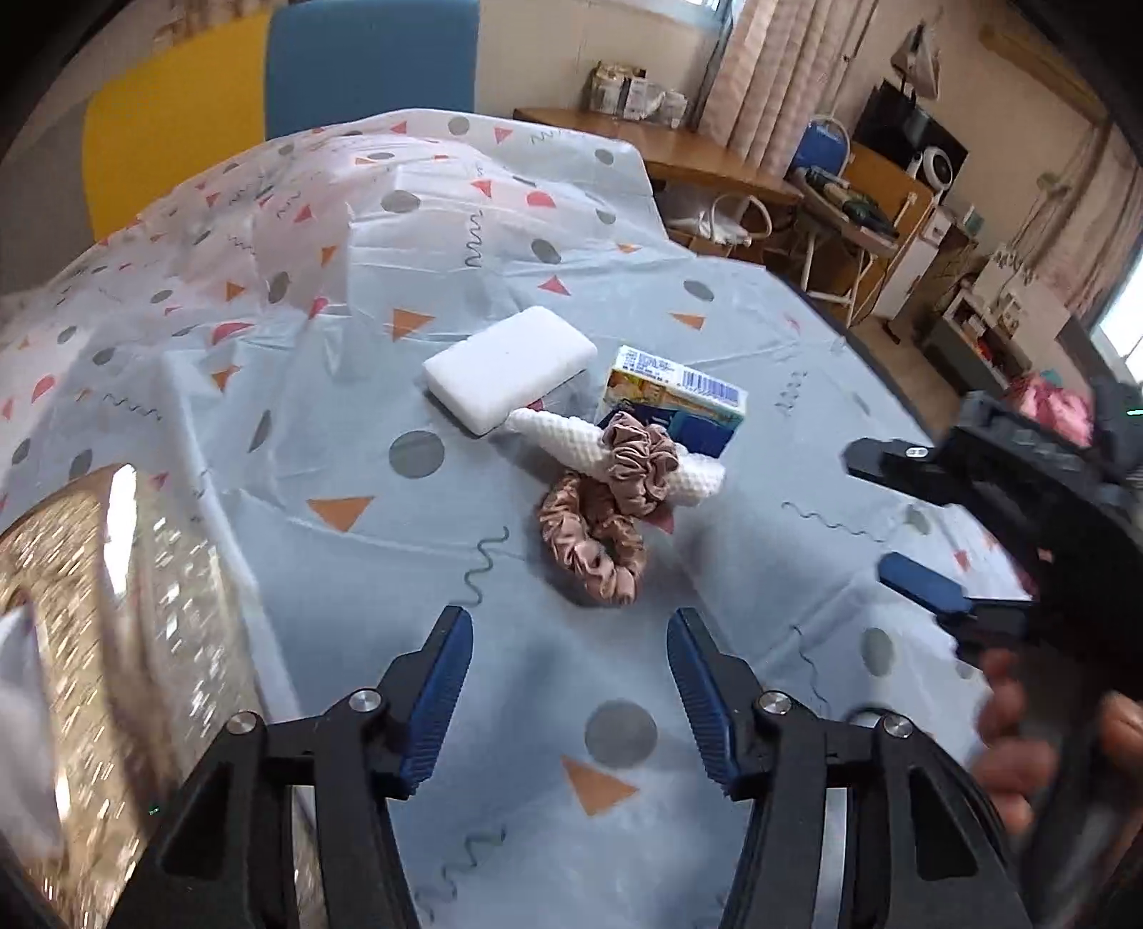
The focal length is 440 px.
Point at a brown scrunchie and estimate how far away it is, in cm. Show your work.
Position in the image: (577, 514)
Edges: (554, 485), (634, 598)
Apparent span = √((634 − 554)² + (598 − 485)²) = 138 px
Actual span ≈ 6.5 cm
Depth = focal length × actual span ÷ apparent span = 440 × 6.5 ÷ 138 = 20.7 cm
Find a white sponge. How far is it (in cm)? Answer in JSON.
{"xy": [506, 366], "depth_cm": 24.7}
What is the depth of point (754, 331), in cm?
35.3
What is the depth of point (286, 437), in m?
0.203
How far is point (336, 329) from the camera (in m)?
0.228
